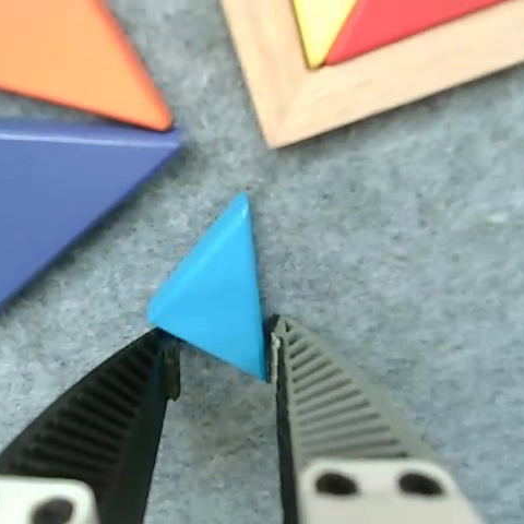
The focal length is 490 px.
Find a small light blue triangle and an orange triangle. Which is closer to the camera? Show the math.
Small light blue triangle: pixel (213, 288), depth: about 10.3 cm
Orange triangle: pixel (21, 50), depth: about 7.7 cm
Depths: 7.7 < 10.3
Answer: orange triangle
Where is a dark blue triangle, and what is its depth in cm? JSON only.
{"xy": [10, 206], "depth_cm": 9.1}
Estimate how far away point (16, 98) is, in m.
0.090
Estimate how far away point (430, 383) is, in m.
0.129
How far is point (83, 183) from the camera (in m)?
0.089
